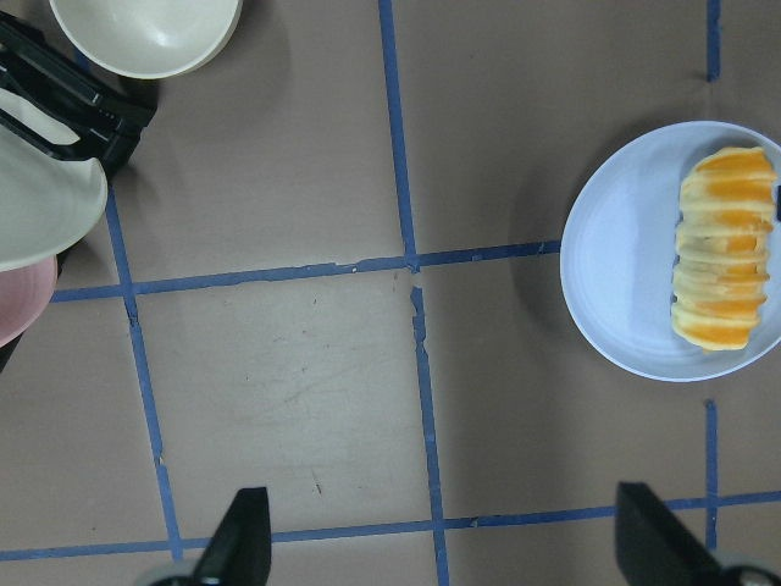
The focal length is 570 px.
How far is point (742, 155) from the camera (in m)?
0.417
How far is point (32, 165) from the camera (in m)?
0.430
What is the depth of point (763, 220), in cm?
41.6
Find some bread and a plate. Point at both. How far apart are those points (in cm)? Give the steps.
Bread: pixel (725, 252), depth ≈ 42.1 cm
Plate: pixel (616, 269), depth ≈ 47.0 cm
Offset across the image ≈ 6.3 cm
Depth offset = 47.0 − 42.1 = 4.9 cm
Total distance = √(offset across the image² + depth offset²) = √(6.3² + 4.9²) = 8.0 cm
